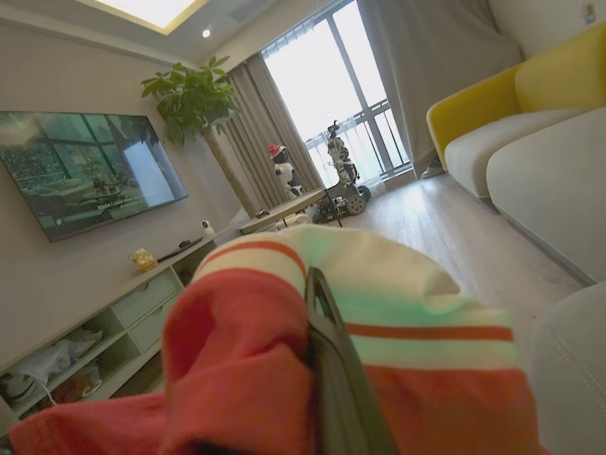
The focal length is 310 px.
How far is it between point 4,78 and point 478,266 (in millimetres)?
2756

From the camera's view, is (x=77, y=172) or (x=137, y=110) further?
(x=137, y=110)

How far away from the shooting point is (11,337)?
52.81 inches

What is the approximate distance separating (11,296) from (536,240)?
2205 mm

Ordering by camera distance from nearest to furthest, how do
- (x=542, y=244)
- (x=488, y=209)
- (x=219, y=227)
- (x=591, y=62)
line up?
1. (x=542, y=244)
2. (x=591, y=62)
3. (x=488, y=209)
4. (x=219, y=227)

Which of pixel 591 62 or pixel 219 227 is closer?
pixel 591 62

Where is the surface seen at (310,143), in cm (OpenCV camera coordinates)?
(8.2, -99.4, 373.4)

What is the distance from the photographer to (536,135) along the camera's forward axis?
50.60 inches

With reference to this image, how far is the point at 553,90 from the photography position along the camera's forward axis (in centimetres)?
169.1

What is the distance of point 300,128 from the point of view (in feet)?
12.281

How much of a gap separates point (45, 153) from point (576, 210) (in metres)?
2.425

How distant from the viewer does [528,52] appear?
245.2 cm

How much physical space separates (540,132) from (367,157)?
2426 mm

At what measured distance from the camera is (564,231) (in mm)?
827

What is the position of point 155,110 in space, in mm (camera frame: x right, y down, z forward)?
(-1371, -1088, 2866)

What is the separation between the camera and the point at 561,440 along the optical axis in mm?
338

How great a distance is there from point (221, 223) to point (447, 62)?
2591 millimetres

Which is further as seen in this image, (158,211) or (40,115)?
(158,211)

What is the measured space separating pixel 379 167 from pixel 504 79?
1.580 meters

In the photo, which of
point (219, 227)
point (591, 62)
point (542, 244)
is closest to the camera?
point (542, 244)

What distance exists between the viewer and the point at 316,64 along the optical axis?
3560 millimetres

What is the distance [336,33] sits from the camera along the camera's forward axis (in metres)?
3.441

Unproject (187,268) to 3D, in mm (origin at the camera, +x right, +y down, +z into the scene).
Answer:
(-851, 300, 2282)
